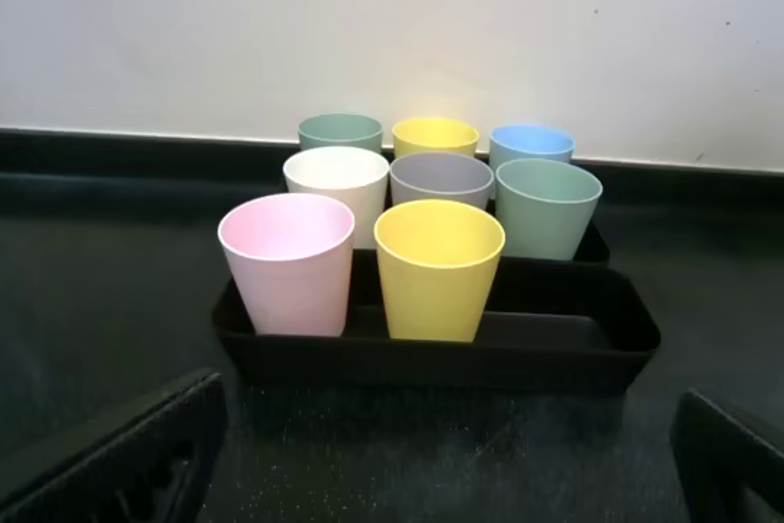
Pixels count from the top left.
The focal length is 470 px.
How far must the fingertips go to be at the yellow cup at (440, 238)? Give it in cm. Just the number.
21.9
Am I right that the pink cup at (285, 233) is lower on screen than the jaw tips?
no
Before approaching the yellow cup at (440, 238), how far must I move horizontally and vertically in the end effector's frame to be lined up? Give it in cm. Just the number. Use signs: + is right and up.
[-0.4, -5.0]
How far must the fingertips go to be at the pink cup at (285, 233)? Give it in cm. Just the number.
22.5
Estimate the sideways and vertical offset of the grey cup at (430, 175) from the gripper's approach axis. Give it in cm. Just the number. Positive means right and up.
[-1.6, -3.5]
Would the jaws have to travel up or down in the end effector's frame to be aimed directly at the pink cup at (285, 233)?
down
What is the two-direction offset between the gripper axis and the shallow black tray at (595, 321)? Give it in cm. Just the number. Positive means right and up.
[11.2, -12.2]
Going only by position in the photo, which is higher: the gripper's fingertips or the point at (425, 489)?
the gripper's fingertips
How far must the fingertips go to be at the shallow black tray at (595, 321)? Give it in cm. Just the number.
28.5
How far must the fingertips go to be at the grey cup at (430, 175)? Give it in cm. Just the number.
31.0
